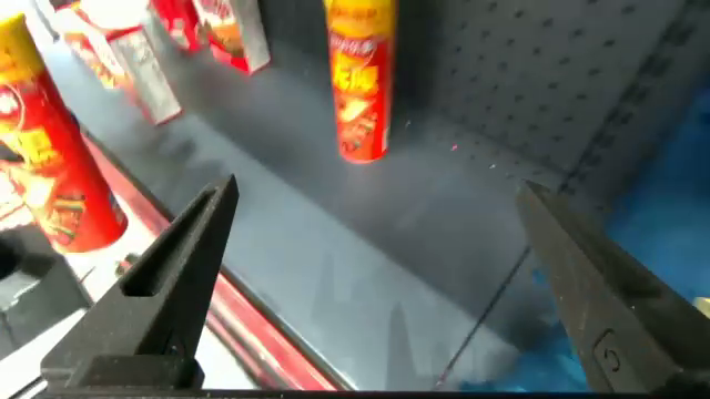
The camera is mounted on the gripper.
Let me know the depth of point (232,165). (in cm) It's roughly 47.6 cm from the lens.
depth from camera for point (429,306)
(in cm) Point (429,306) sits about 35.6 cm away.
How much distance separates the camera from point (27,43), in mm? Roughly 257 mm.
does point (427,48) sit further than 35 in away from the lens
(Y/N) N.
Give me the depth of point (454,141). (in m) Point (454,141) sits about 0.456 m away.
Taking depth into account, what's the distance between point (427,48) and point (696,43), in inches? I'd say 8.7 in.
